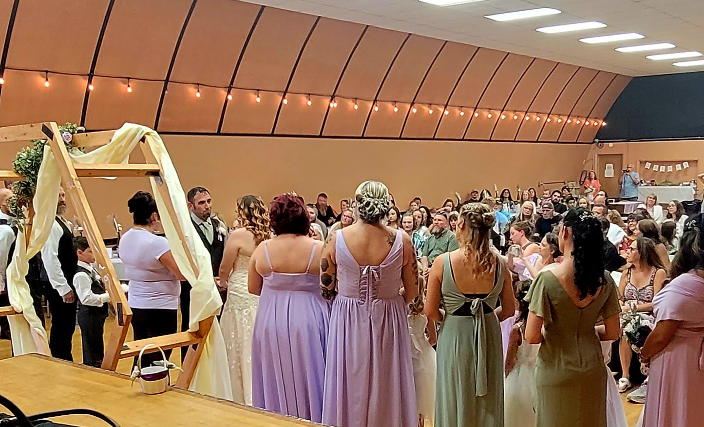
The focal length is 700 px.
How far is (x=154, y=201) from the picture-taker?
13.7 feet

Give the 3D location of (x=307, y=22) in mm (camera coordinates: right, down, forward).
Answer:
(-644, -2773, 10103)

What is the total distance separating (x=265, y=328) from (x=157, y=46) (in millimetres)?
6124

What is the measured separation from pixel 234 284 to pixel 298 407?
39.5 inches

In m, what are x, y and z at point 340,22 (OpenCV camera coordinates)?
(-0.18, -2.89, 10.53)

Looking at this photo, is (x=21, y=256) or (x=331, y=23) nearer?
(x=21, y=256)

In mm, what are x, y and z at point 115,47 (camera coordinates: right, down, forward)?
(-2933, -2065, 8605)

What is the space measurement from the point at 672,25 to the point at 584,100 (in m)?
7.10

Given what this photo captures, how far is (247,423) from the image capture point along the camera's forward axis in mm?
1924

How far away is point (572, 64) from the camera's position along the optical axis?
14.8 m

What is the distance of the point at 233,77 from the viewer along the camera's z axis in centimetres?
1012

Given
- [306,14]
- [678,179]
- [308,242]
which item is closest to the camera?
[308,242]

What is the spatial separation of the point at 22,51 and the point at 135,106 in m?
1.68

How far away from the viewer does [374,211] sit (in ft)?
11.7

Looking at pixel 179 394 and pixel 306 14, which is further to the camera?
pixel 306 14

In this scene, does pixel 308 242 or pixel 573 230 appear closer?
pixel 573 230

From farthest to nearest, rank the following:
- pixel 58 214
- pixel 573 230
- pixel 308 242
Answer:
pixel 58 214, pixel 308 242, pixel 573 230

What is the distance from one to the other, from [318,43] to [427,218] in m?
3.48

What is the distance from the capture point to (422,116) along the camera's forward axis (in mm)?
13502

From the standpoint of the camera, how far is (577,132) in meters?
17.8

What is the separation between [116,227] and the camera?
7.25 meters

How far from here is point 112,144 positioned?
370cm

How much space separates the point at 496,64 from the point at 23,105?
888 cm
